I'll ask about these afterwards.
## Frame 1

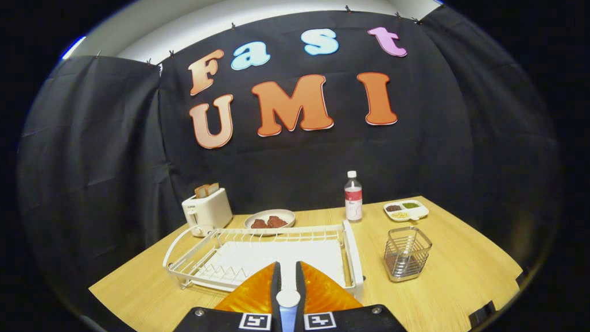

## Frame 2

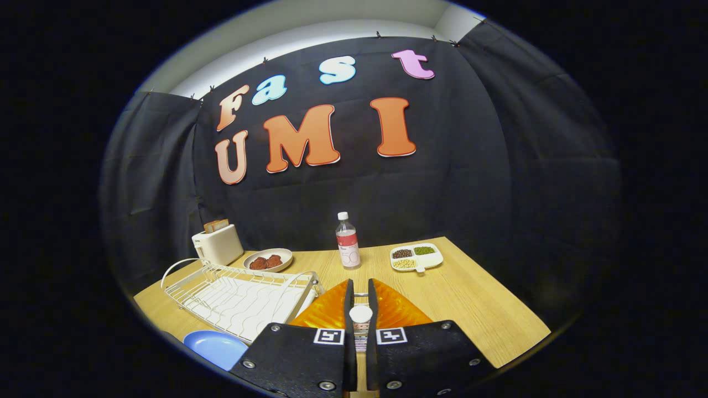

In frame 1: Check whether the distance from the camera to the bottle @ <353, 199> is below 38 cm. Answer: No
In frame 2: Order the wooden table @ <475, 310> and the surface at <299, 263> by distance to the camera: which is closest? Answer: Between the wooden table @ <475, 310> and the surface at <299, 263>, the one more in the foreground is the wooden table @ <475, 310>.
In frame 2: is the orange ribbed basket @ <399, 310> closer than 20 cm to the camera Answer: Yes
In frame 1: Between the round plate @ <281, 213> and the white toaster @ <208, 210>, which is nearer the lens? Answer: When the white toaster @ <208, 210> and the round plate @ <281, 213> are compared by distance to the camera, the closer is the white toaster.
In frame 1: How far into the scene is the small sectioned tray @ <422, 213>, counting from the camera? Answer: The distance between the camera and the small sectioned tray @ <422, 213> comes out to 49.4 cm.
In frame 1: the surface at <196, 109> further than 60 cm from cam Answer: Yes
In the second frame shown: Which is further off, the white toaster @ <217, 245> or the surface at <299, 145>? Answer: Of the pair the white toaster @ <217, 245> and the surface at <299, 145>, the one farther out is the surface at <299, 145>.
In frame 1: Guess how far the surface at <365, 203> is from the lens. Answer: The estimated depth of the surface at <365, 203> from the camera is 78.0 cm.
